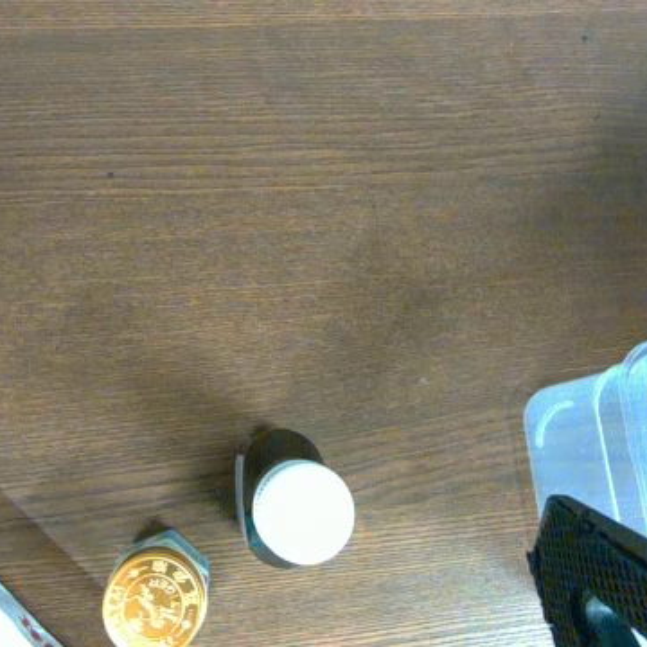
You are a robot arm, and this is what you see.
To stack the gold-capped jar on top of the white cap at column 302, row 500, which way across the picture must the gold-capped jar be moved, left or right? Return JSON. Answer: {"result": "right"}
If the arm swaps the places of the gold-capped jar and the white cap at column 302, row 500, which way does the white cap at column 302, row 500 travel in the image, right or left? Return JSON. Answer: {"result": "left"}
